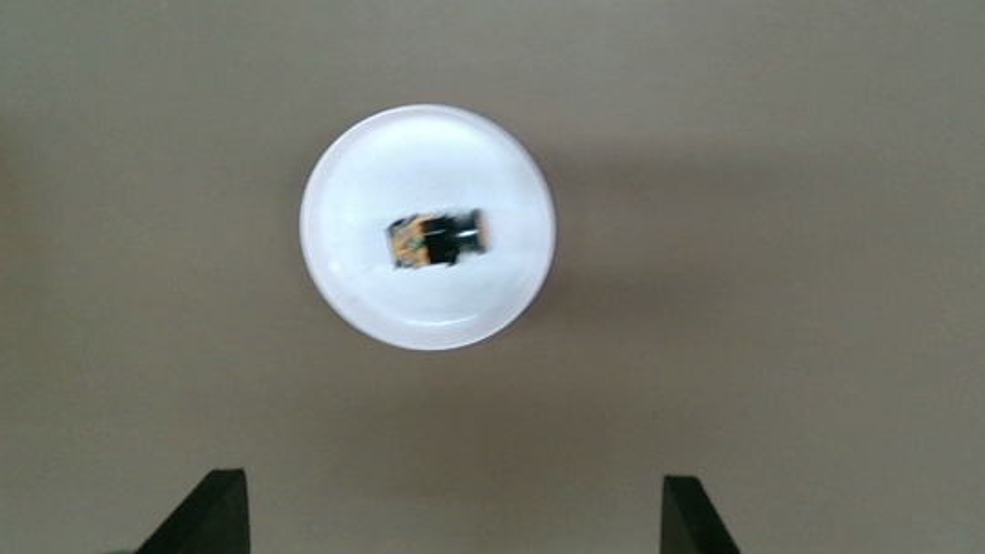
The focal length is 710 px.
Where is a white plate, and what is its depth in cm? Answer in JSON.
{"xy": [407, 161], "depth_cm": 51.8}
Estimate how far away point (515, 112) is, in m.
0.511
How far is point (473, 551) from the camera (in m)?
0.603
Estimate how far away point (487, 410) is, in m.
0.571
